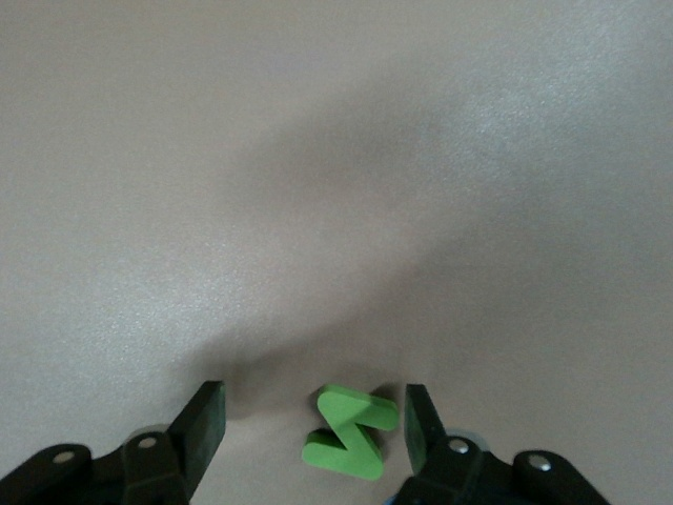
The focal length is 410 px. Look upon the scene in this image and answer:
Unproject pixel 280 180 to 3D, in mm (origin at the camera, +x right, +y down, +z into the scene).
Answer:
(-23, -29, 156)

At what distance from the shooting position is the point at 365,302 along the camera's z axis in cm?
16.0

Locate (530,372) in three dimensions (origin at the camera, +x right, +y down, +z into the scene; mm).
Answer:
(77, 47, 165)

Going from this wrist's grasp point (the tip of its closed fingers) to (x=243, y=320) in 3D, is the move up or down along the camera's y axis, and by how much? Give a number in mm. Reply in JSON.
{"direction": "up", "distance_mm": 38}

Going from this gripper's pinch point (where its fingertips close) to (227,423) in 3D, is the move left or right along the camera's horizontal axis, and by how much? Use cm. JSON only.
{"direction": "left", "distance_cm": 3.4}

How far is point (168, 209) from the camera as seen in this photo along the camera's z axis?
154 millimetres

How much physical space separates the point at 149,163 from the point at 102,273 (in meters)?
0.045

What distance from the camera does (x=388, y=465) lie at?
0.164 metres

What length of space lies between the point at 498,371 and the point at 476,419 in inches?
0.84

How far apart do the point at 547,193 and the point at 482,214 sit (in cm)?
2.8

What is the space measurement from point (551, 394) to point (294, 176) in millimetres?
136

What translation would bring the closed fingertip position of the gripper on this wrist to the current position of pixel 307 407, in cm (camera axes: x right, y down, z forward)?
(-0.2, -0.3, -0.3)

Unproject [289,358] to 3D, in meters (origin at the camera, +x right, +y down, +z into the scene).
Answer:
(-0.020, 0.040, 0.160)

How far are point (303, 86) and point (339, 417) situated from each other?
0.412 ft

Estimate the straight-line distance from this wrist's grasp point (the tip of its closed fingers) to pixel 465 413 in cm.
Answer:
6.1

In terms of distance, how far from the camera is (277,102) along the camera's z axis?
0.154 meters

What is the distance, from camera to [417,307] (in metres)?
0.161

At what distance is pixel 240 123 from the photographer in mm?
154

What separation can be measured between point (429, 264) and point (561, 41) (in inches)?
3.98

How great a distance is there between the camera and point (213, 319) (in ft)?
0.516

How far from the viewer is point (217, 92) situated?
15.3 centimetres

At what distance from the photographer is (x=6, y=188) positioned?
0.151m
